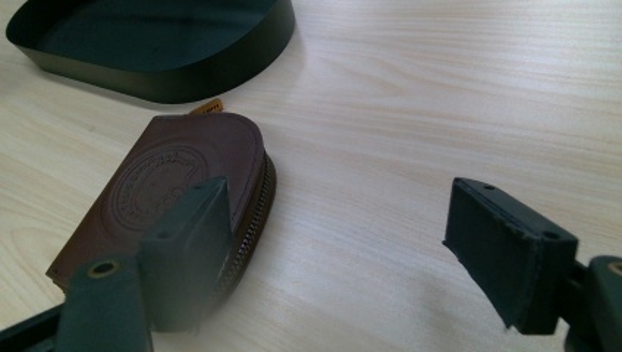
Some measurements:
Locate the pouch and estimate the distance from the camera (centimetres). Answer "unknown" if you can't see it. [173, 188], 15.1 centimeters
i need the depth for point [134, 122]
Report lengths in centimetres. Use a full sentence. The estimated depth of point [134, 122] from the camera is 22.7 centimeters.
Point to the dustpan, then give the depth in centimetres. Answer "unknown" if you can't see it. unknown
